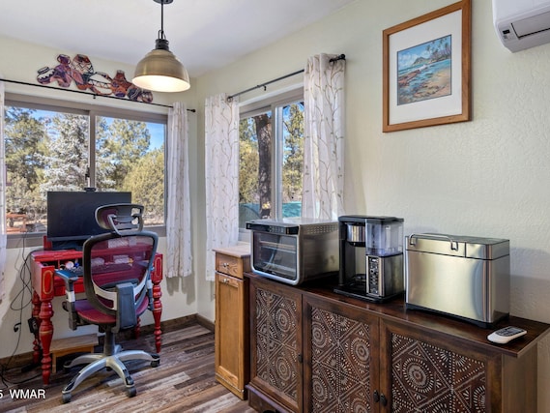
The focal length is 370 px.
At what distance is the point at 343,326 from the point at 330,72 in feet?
4.91

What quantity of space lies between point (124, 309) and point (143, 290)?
0.77 ft

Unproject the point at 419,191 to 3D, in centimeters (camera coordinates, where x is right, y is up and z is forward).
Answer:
(76, 8, 194)

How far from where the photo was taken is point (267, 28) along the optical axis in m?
2.62

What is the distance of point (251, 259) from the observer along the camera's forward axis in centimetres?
230

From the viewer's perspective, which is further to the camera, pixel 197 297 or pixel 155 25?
pixel 197 297

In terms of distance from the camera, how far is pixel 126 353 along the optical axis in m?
2.73

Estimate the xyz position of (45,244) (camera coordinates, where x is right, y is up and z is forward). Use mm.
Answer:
(-1812, -298, 2906)

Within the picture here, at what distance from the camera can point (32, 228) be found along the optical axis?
119 inches

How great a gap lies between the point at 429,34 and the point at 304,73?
2.63ft

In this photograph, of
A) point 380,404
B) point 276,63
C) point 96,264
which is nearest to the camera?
point 380,404

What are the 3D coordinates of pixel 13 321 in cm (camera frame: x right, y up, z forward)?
(-206, -90, 289)

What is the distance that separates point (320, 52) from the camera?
2462 mm

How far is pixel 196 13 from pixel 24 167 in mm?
1890

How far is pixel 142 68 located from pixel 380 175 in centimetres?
144

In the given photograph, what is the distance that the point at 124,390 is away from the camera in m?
2.53

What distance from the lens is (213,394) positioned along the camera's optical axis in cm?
247

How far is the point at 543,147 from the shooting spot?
1.52 m

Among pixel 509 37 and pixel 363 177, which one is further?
pixel 363 177

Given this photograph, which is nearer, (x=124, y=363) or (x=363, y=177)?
(x=363, y=177)

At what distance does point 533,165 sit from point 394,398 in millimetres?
1139

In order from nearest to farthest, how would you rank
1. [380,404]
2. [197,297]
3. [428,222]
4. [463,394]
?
[463,394] < [380,404] < [428,222] < [197,297]

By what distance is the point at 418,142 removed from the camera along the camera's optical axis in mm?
1938
